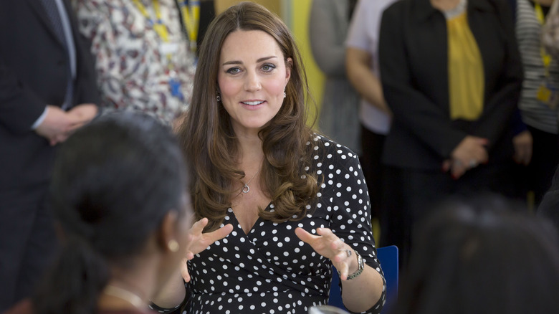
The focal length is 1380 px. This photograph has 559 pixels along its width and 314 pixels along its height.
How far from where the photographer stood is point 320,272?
4.18 m

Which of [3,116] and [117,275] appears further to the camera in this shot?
[3,116]

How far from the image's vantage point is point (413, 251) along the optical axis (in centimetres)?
197

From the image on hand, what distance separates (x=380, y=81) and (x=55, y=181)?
466 centimetres

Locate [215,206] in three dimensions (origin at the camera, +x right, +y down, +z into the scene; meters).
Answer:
(-0.19, 0.15, 4.16)

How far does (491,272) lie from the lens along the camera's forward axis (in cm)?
166

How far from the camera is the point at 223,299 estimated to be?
4.05 m

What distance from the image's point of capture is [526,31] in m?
6.77

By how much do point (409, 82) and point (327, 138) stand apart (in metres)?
2.18

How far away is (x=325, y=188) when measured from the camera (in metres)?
4.24

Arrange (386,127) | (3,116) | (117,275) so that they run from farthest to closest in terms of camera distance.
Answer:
(386,127)
(3,116)
(117,275)

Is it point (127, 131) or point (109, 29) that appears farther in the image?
point (109, 29)

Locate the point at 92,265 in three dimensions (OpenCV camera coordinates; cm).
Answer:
(-28, 16, 204)

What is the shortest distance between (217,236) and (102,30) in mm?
2853

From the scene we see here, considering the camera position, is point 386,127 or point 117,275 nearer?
point 117,275

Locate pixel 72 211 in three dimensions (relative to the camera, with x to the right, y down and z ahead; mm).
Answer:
(-314, 82, 2090)

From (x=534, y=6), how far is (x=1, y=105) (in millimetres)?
2727

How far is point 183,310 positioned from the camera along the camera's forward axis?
14.1ft

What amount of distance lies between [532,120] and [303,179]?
9.61ft

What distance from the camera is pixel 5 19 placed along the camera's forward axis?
18.7 feet

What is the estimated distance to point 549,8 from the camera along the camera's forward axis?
6777 mm

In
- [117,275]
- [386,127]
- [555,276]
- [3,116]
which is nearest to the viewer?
[555,276]

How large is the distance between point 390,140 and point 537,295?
16.8 feet
